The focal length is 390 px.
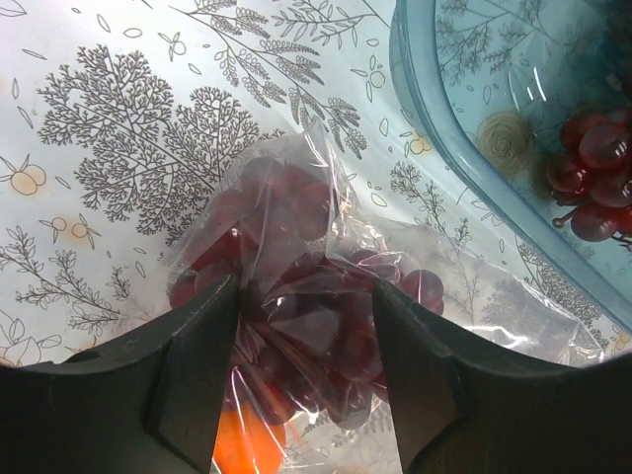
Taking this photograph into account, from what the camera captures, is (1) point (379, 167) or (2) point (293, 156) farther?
(1) point (379, 167)

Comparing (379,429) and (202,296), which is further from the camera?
(379,429)

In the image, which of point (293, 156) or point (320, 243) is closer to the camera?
point (320, 243)

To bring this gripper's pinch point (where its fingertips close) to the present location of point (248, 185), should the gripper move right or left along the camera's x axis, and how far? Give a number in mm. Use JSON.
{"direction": "left", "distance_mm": 25}

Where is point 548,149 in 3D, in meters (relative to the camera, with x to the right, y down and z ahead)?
(0.143, -0.054, 0.228)

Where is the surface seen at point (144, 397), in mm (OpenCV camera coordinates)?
(-28, 27, 66)

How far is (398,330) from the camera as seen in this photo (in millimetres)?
107

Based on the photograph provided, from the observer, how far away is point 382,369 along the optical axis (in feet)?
0.47

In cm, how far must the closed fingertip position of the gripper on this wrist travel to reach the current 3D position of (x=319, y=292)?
0.7

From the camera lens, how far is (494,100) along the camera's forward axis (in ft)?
0.70

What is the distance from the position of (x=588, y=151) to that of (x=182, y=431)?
20.0 cm

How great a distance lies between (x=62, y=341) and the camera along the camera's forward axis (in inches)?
7.55

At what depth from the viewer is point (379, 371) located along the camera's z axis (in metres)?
0.15

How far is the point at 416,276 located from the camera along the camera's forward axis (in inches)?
6.45

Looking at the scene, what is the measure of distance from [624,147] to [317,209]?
140 mm

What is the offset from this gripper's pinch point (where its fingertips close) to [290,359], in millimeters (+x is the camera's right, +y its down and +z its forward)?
(-5, 29, 2)

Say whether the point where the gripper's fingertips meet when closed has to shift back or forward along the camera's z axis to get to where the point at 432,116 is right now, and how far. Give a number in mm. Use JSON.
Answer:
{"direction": "back", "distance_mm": 26}

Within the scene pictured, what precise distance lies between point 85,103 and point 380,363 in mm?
170

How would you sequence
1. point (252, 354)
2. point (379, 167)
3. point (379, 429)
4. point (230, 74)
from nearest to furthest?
point (252, 354) → point (230, 74) → point (379, 167) → point (379, 429)

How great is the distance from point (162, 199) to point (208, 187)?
0.076 ft

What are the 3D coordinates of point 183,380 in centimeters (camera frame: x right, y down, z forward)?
(-2.8, 3.1, 8.6)

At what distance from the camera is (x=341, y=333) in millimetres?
150

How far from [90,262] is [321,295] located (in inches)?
4.61

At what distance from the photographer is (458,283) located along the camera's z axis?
9.27 inches

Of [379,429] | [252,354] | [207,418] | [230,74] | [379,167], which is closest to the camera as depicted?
[207,418]

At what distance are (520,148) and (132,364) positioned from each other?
0.23 m

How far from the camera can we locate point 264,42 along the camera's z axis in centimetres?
18.3
